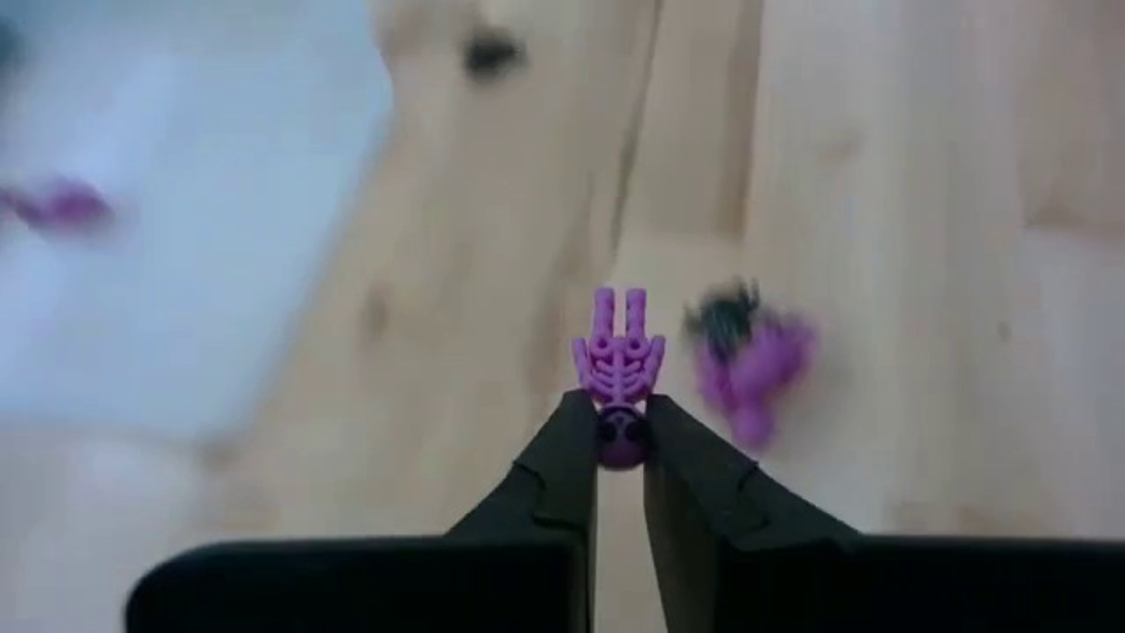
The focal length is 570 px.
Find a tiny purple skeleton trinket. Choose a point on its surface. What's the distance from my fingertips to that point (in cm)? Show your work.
Where the fingertips would meet: at (620, 421), depth ≈ 11.0 cm
Tiny purple skeleton trinket: at (619, 361), depth ≈ 10.8 cm
Ahead = object depth - fingertip depth = 10.8 - 11.0 = -0.2 cm
Right of the fingertips ≈ 0.0 cm
Down from the fingertips ≈ -1.2 cm
Total distance = sqrt(ahead^2 + right^2 + down^2) = sqrt((-0.2)^2 + 0.0^2 + (-1.2)^2) = 1.2 cm
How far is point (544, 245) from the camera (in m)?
0.207
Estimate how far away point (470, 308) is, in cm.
20.1
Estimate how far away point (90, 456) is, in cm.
20.1
